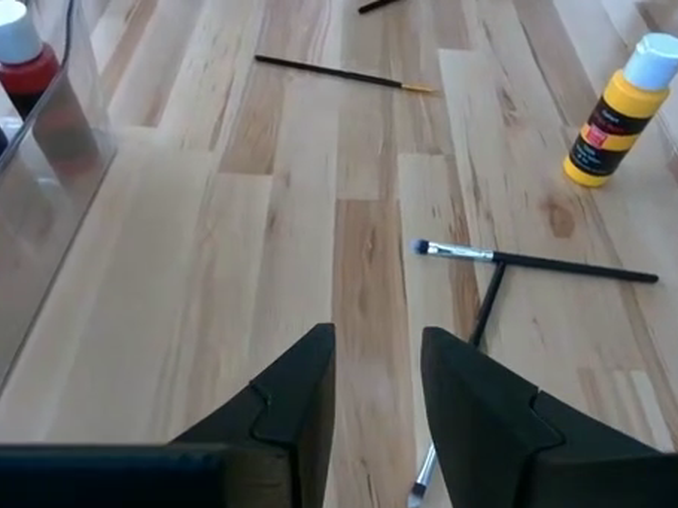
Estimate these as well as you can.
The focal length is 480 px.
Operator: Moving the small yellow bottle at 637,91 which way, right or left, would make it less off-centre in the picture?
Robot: Left.
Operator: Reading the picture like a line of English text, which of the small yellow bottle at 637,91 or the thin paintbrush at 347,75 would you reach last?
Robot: The small yellow bottle.
